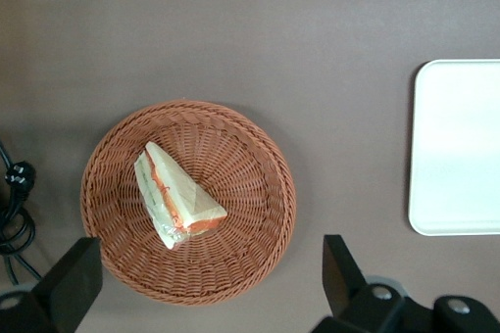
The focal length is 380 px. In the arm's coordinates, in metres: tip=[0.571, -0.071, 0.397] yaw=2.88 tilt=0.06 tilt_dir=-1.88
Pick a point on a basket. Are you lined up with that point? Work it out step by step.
Basket: at (223, 149)
Where the gripper would land: (250, 128)
Error right in the picture ≈ -0.040 m
Error up in the picture ≈ -0.036 m
Picture right, in the arm's axes = (cos(yaw), sin(yaw)) = (cos(2.88), sin(2.88)) = (-0.966, 0.259)
Picture up, in the arm's axes = (-sin(yaw), cos(yaw)) = (-0.259, -0.966)
Move = error right · picture right + error up · picture up = -0.040 · (-0.966, 0.259) + (-0.036) · (-0.259, -0.966) = (0.048, 0.024) m
Target = tip + move = (0.571, -0.071) + (0.048, 0.024) = (0.619, -0.047) m
Length of the move = √(0.048² + 0.024²) = 0.054 m
Lined up (within 0.02 m)? 0.054 ≥ 0.02, so no
